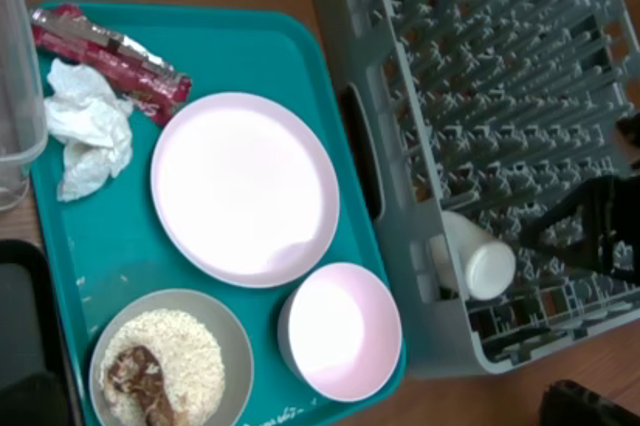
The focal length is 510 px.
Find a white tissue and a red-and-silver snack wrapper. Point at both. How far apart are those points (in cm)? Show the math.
White tissue: at (89, 113), depth ≈ 39.4 cm
Red-and-silver snack wrapper: at (140, 75), depth ≈ 42.5 cm
Gap in the image plane ≈ 5.0 cm
Depth gap = 42.5 − 39.4 = 3.1 cm
Total distance = √(gap in the image plane² + depth gap²) = √(5.0² + 3.1²) = 5.9 cm
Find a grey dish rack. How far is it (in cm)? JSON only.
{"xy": [484, 51], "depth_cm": 65.9}
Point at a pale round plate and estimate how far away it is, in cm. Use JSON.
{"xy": [244, 171], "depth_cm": 48.5}
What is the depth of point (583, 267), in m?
0.359
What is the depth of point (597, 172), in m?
0.725
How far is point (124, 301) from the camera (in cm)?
40.5
